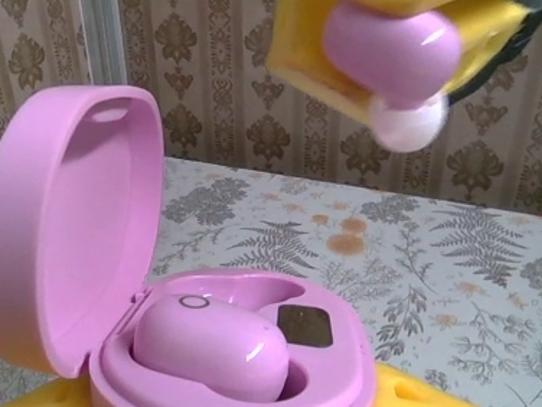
<question>Does moving the lid seen at (72, 199) leftward, as the camera sees it, eat into the gap between it and the pink earbud seen at (216, 344)?</question>
<answer>no</answer>
<question>After rotating the photo 90 degrees counterclockwise, is the lid seen at (72, 199) lower or higher than the pink earbud seen at (216, 344)?</question>
<answer>lower</answer>
<question>For a loop over y counting up from 0 in top-left-origin pixel coordinates, which is reached first, the pink earbud seen at (216, 344) or the lid seen at (72, 199)?</question>
<answer>the lid</answer>
